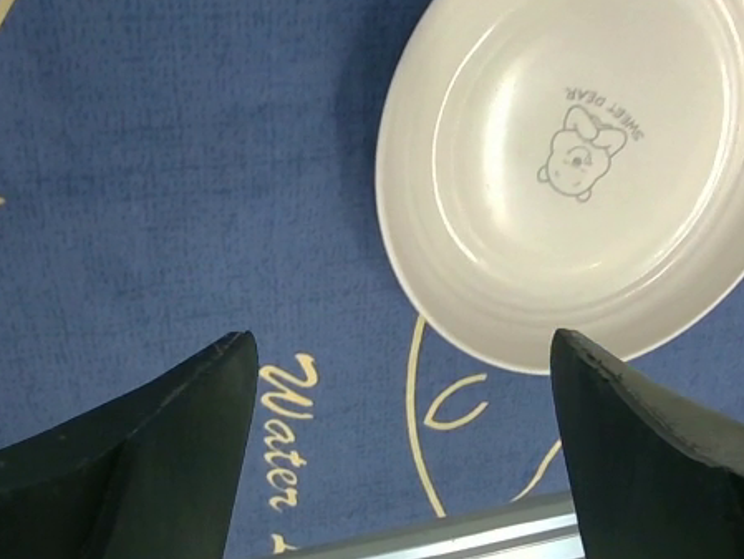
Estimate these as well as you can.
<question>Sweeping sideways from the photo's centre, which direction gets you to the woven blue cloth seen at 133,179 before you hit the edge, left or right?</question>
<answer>left</answer>
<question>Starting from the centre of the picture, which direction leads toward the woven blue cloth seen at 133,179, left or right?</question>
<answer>left</answer>
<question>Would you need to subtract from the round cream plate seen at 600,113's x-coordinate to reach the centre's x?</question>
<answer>yes</answer>
